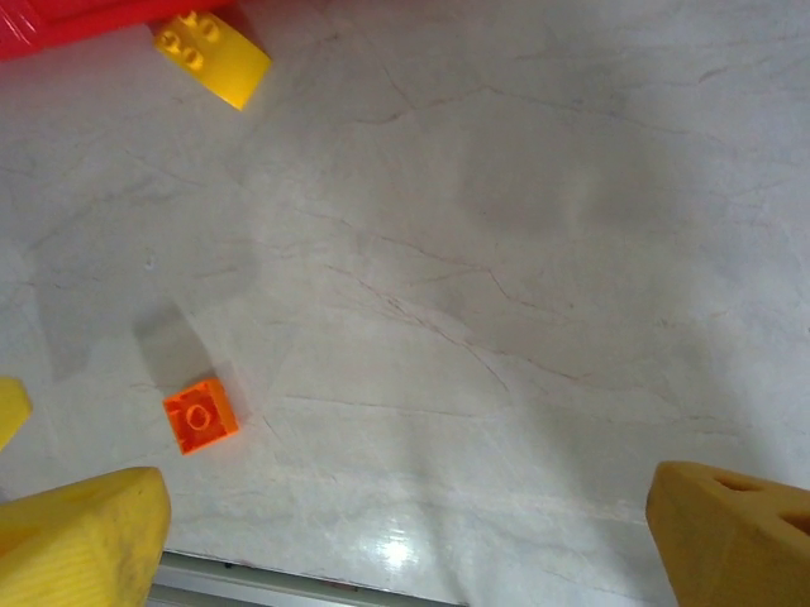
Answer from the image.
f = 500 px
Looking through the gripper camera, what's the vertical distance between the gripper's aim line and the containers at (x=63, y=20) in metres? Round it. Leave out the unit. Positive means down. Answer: -0.09
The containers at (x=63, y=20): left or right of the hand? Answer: left
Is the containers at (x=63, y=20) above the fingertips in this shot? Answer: yes
